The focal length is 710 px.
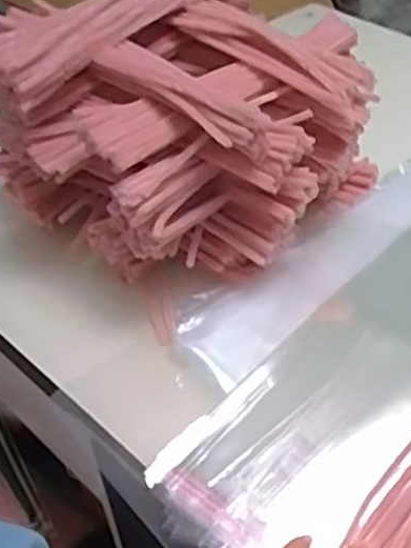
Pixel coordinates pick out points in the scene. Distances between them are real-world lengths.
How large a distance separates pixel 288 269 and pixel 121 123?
20.2cm

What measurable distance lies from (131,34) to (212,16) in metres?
0.097

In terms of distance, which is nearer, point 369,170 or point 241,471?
point 241,471

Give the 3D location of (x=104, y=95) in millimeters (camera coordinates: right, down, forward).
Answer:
(-89, -159, 661)

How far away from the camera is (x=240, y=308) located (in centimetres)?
63.9

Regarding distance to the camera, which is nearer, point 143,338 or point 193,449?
point 193,449

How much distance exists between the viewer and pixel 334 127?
675mm

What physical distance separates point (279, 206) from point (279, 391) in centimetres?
15.5

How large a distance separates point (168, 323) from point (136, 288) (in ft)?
0.262

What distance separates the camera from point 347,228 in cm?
72.0

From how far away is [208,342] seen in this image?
61.8 centimetres

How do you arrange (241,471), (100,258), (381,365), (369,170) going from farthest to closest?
1. (369,170)
2. (100,258)
3. (381,365)
4. (241,471)

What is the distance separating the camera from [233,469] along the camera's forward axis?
0.520m

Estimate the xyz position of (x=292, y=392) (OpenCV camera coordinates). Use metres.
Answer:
(0.070, 0.096, 0.567)

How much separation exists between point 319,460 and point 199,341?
0.505 feet

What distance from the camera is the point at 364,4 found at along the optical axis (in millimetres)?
1700

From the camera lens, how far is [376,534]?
1.528ft

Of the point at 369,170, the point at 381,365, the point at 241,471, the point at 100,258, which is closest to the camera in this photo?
the point at 241,471

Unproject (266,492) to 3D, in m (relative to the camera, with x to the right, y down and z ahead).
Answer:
(0.044, 0.158, 0.507)

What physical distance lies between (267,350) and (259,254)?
8.5cm

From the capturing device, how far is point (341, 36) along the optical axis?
0.701 meters

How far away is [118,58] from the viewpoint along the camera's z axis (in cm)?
64.3

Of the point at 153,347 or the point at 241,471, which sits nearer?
the point at 241,471
